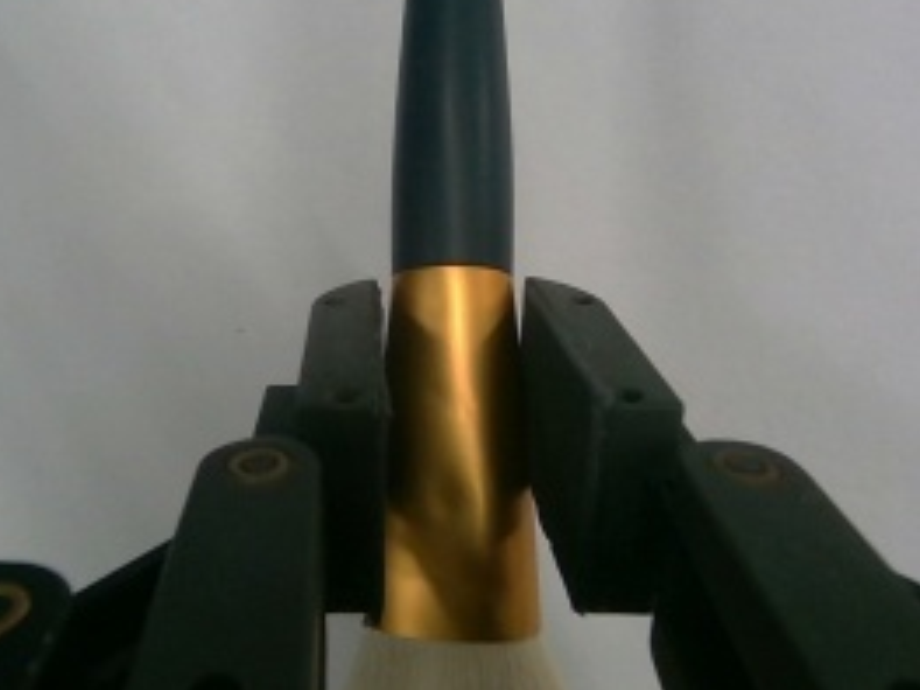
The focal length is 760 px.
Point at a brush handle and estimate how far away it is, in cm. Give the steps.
Position in the image: (449, 159)
Edges: (400, 82), (505, 82)
Apparent size = 505 - 400 = 105 px
True size ≈ 1.3 cm
Distance = focal length * true size / apparent size = 760 * 1.3 / 105 = 9.4 cm
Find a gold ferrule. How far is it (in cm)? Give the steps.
Position in the image: (460, 513)
Edges: (458, 267), (458, 639)
Apparent size = 639 - 267 = 372 px
True size ≈ 4.2 cm
Distance = focal length * true size / apparent size = 760 * 4.2 / 372 = 8.6 cm
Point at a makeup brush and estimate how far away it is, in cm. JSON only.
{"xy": [456, 674], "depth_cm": 8.1}
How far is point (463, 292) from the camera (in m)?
0.091
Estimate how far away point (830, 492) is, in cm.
16.4
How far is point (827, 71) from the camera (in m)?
0.176
